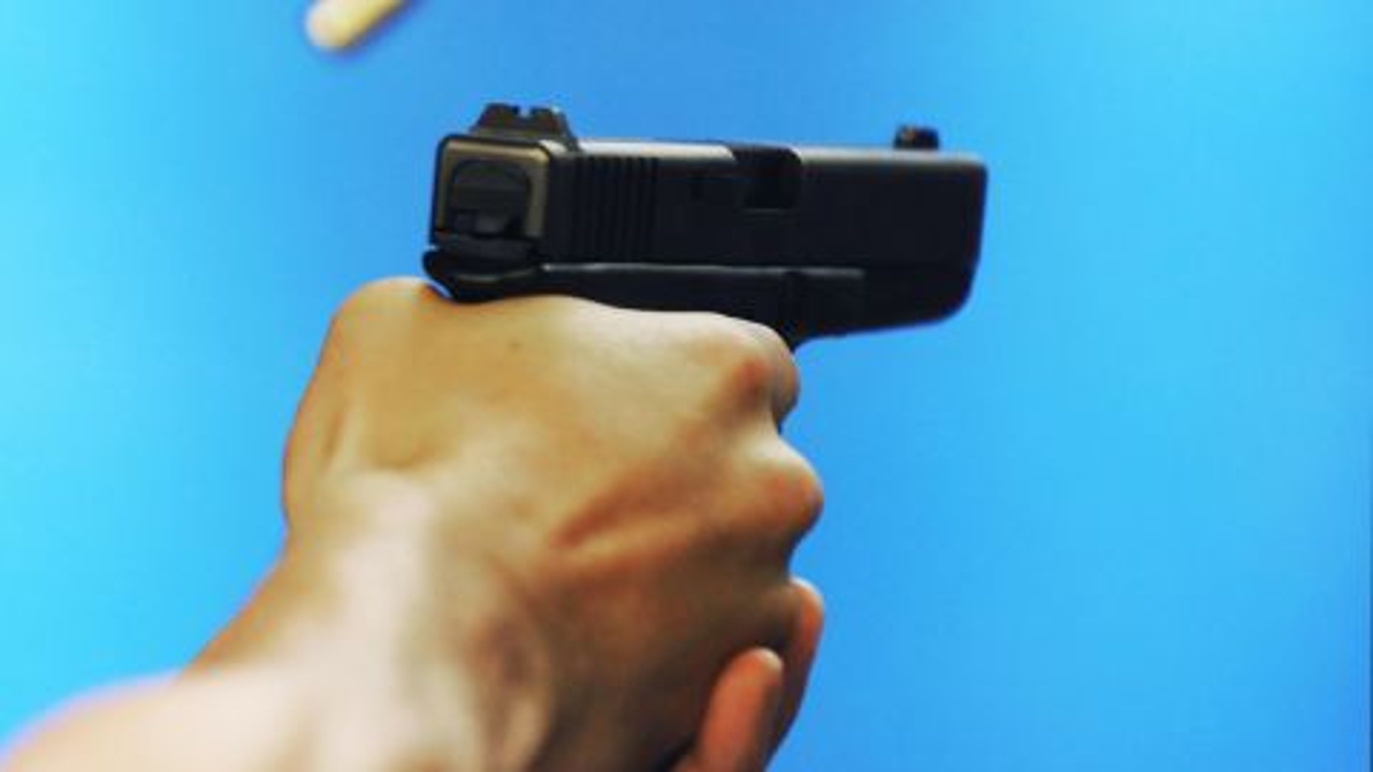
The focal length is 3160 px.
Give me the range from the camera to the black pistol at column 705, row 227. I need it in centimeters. 89.5 cm
